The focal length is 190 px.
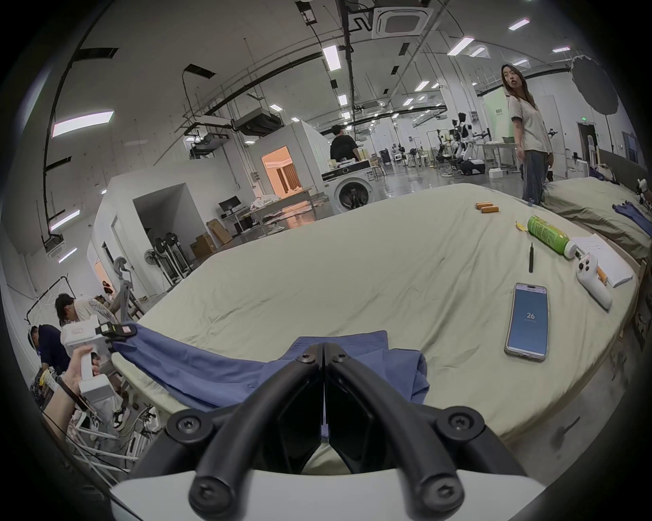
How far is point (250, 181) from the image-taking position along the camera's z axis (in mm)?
6389

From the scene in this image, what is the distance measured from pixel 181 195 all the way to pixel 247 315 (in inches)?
251.43

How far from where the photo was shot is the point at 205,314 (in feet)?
1.895

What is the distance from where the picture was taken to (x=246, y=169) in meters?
6.227

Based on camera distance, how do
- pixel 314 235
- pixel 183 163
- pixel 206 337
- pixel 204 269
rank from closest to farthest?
1. pixel 206 337
2. pixel 314 235
3. pixel 204 269
4. pixel 183 163

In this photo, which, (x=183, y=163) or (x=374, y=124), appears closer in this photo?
(x=183, y=163)

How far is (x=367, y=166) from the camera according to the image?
2.000 m

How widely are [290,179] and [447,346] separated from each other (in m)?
8.046

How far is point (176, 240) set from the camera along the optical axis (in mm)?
3745

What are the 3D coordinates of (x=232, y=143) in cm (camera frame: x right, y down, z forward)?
(-346.4, -431.1, 571.2)

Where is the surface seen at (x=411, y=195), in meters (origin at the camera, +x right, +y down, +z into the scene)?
(0.505, -0.390, 1.030)

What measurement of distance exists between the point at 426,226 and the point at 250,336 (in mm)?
640

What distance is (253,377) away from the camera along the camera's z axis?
0.983 feet

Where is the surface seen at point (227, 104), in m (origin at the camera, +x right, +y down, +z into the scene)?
(-3.533, -5.599, 4.811)

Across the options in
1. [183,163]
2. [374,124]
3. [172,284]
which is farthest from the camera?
[374,124]

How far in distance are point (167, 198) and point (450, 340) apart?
7338 mm

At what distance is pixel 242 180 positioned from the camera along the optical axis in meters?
6.318

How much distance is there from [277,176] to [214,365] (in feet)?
26.115

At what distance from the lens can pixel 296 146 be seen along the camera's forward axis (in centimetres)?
624.8

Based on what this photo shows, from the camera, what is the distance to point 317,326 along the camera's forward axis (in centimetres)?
37.9

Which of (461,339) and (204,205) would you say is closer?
(461,339)

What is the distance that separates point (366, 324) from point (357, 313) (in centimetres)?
3.7

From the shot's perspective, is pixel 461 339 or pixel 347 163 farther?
pixel 347 163
